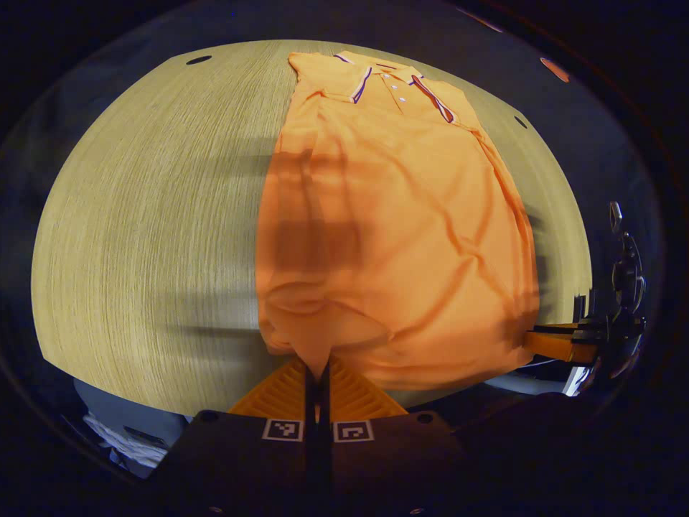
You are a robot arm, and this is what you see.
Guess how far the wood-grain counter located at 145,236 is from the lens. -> 14.9 centimetres, roughly.
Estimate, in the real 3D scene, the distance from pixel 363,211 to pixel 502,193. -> Estimated: 22.5 centimetres.
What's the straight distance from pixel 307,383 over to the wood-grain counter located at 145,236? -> Roughly 19.5 centimetres in a straight line.
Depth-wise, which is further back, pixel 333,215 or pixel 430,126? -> Pixel 430,126 is more distant.
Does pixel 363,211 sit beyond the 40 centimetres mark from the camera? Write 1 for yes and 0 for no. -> 0
